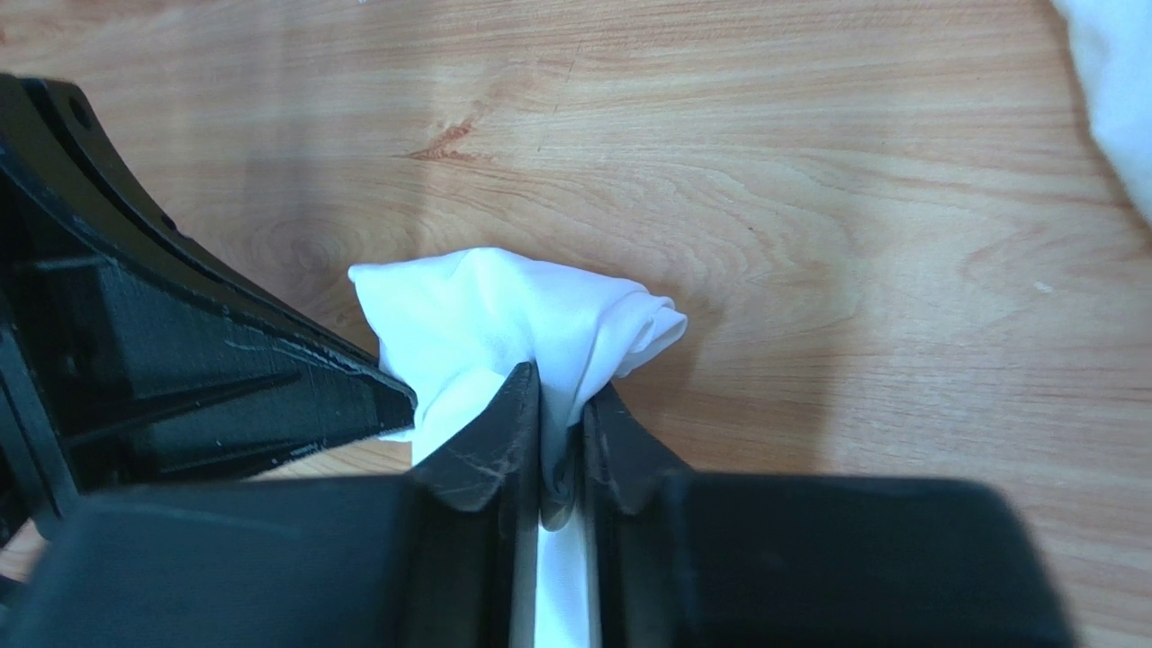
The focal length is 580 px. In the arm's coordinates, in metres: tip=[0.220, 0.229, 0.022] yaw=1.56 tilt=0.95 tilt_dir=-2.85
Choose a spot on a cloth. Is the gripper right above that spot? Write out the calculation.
Cloth: at (481, 309)
Spot straight below the gripper: (583, 384)
Error right in the picture ≈ -0.018 m
Error up in the picture ≈ 0.021 m
Picture right, in the arm's axes = (cos(yaw), sin(yaw)) = (cos(1.56), sin(1.56)) = (0.011, 1.000)
Picture up, in the arm's axes = (-sin(yaw), cos(yaw)) = (-1.000, 0.011)
Move = error right × picture right + error up × picture up = -0.018 × (0.011, 1.000) + 0.021 × (-1.000, 0.011) = (-0.021, -0.018) m
New position = tip + move = (0.220, 0.229) + (-0.021, -0.018) = (0.199, 0.211) m
Distance to move = √((-0.021)² + (-0.018)²) = 0.028 m
Lined up (within 0.02 m)? 0.028 ≥ 0.02, so no
